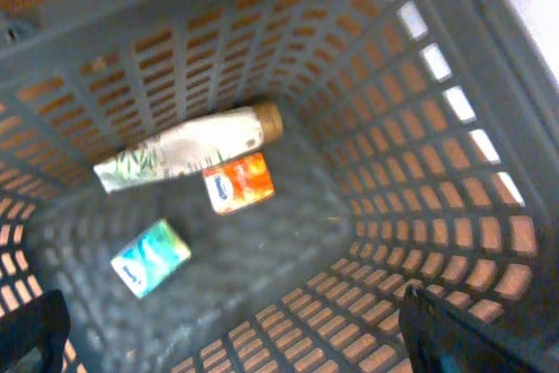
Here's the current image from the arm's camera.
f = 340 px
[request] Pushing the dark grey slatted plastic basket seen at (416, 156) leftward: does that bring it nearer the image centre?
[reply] yes
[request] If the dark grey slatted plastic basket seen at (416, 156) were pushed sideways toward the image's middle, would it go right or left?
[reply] left
